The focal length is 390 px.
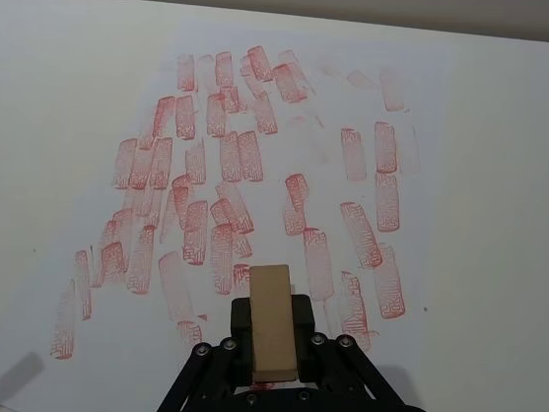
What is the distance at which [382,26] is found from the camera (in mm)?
272

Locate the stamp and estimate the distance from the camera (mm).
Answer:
(271,319), 160 mm

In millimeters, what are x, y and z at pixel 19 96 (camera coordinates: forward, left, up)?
(259, 175, 76)

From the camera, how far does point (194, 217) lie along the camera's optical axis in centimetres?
20.8

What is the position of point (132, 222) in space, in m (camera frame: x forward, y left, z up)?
(0.209, 0.077, -0.009)

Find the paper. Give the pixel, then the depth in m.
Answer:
(302, 103), 0.243 m

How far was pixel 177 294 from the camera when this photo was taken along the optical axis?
0.188 m

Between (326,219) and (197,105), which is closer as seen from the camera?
(326,219)

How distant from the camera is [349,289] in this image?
185mm

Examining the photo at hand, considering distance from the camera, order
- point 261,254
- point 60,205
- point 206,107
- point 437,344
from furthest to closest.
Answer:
point 206,107 → point 60,205 → point 261,254 → point 437,344

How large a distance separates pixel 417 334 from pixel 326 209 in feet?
0.243

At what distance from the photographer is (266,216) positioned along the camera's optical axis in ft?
0.678

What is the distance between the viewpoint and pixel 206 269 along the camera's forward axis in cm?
19.4

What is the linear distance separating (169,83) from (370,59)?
0.134 meters

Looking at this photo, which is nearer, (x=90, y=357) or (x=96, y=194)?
(x=90, y=357)

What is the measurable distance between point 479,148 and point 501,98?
42 mm

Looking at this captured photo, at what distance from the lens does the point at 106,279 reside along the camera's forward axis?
193 mm

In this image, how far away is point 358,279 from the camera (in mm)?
188

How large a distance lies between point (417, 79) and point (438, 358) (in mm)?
166
